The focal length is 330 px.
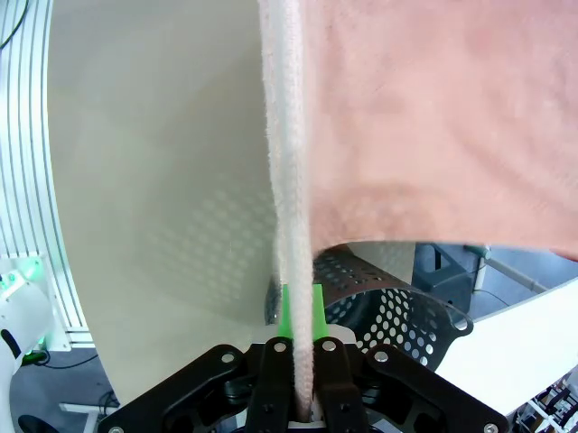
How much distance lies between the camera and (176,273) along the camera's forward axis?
1.589ft

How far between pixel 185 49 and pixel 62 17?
0.215 metres

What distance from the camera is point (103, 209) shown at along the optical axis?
0.431m

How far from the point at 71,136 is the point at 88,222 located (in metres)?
0.132

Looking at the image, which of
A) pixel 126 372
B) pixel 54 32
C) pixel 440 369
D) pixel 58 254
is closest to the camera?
pixel 54 32

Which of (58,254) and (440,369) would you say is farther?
(440,369)

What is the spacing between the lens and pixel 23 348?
1.415 feet

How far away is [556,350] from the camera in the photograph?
902 millimetres

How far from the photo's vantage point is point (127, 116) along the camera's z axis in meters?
0.405

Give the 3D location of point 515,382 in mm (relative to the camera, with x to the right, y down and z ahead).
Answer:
(800, 571, 864)

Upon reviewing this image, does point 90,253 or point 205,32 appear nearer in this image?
point 205,32

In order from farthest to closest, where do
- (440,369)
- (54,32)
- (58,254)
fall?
(440,369) → (58,254) → (54,32)

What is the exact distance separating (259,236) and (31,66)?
57.3 cm

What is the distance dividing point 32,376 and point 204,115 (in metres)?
2.059

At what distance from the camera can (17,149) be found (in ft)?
1.573

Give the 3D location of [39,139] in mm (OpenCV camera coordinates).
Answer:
(-490, -163, 488)

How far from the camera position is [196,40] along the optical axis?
1.298ft

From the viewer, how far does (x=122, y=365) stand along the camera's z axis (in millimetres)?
507

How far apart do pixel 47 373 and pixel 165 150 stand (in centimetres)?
188.7

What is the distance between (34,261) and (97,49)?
457 millimetres

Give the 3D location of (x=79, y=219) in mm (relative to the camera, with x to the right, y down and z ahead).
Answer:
(-320, -5, 425)

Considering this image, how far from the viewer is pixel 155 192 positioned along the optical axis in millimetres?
444

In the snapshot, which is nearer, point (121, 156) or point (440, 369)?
point (121, 156)
